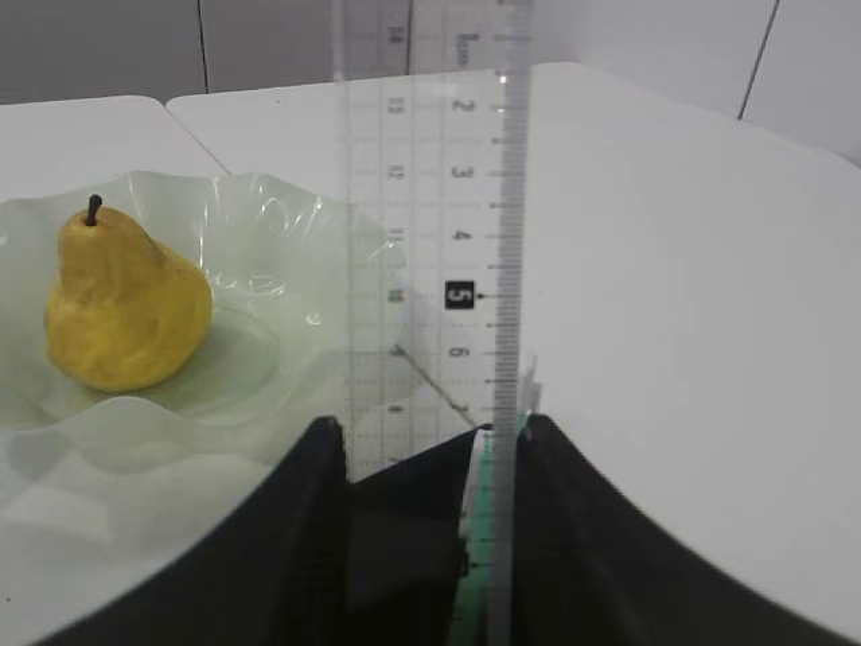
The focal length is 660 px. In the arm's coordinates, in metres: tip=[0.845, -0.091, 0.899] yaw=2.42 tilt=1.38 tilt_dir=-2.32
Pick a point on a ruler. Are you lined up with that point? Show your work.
Ruler: at (432, 228)
Where the gripper would land if it went straight down: (424, 447)
Offset right in the image ~ -0.003 m
Offset up in the image ~ 0.016 m
Image right, in the arm's axes = (cos(yaw), sin(yaw)) = (cos(2.42), sin(2.42)) = (-0.751, 0.661)
Image up, in the arm's axes = (-sin(yaw), cos(yaw)) = (-0.661, -0.751)
Move = offset right * image right + offset up * image up = -0.003 * (-0.751, 0.661) + 0.016 * (-0.661, -0.751) = (-0.008, -0.014) m
New position = tip + move = (0.845, -0.091) + (-0.008, -0.014) = (0.837, -0.105) m
Length of the move = sqrt((-0.008)**2 + (-0.014)**2) = 0.016 m
Lined up (within 0.02 m)? 0.016 < 0.02, so yes
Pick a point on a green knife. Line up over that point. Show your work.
Green knife: at (474, 539)
Where the gripper would land if it went straight down: (424, 447)
Offset right in the image ~ 0.012 m
Offset up in the image ~ -0.008 m
Image right, in the arm's axes = (cos(yaw), sin(yaw)) = (cos(2.42), sin(2.42)) = (-0.751, 0.661)
Image up, in the arm's axes = (-sin(yaw), cos(yaw)) = (-0.661, -0.751)
Move = offset right * image right + offset up * image up = 0.012 * (-0.751, 0.661) + (-0.008) * (-0.661, -0.751) = (-0.004, 0.014) m
New position = tip + move = (0.845, -0.091) + (-0.004, 0.014) = (0.841, -0.077) m
Length of the move = sqrt((-0.004)**2 + 0.014**2) = 0.015 m
Lined up before the move (within 0.02 m)? 0.015 < 0.02, so yes
